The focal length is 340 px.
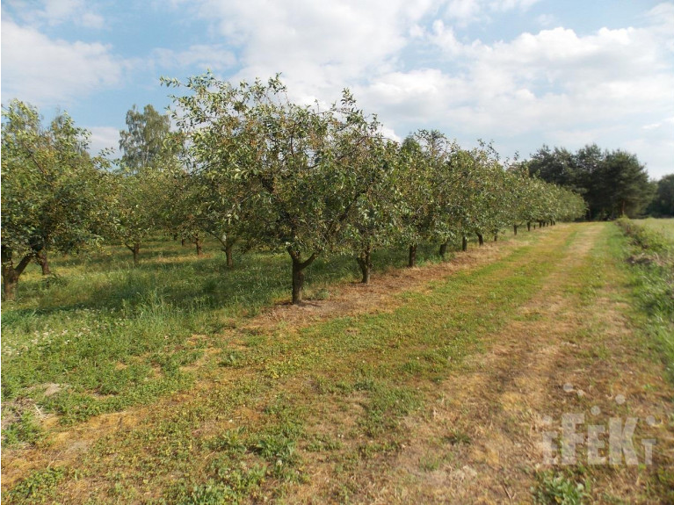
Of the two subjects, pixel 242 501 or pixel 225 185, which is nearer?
pixel 242 501

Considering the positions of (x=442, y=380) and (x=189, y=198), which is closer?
(x=442, y=380)

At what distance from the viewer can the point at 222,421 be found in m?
4.81

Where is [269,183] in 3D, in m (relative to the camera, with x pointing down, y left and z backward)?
(-1.79, 1.76, -8.82)

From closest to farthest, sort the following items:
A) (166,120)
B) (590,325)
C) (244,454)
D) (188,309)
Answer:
(244,454) < (590,325) < (188,309) < (166,120)

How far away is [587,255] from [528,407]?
18264 mm

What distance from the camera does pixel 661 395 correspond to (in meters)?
4.61

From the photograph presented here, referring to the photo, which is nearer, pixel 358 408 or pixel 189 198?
pixel 358 408

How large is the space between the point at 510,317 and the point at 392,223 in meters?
3.99

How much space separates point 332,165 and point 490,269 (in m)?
10.8

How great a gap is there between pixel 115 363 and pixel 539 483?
23.0 ft

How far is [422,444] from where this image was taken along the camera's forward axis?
4.19 metres

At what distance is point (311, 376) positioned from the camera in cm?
606

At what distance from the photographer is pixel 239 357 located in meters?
6.90

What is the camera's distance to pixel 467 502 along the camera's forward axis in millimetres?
3333

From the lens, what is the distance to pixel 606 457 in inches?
146

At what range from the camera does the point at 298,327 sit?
8.66 m

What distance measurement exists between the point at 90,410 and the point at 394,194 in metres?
8.07

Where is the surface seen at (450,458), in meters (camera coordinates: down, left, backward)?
(2.39, -1.32, -3.93)

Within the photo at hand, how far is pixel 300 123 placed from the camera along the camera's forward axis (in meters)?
8.72

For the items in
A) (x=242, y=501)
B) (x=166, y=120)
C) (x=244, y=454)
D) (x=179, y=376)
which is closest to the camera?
(x=242, y=501)

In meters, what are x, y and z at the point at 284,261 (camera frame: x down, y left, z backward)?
(0.47, 2.83, -18.20)

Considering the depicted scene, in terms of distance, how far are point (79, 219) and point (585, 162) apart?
88955mm
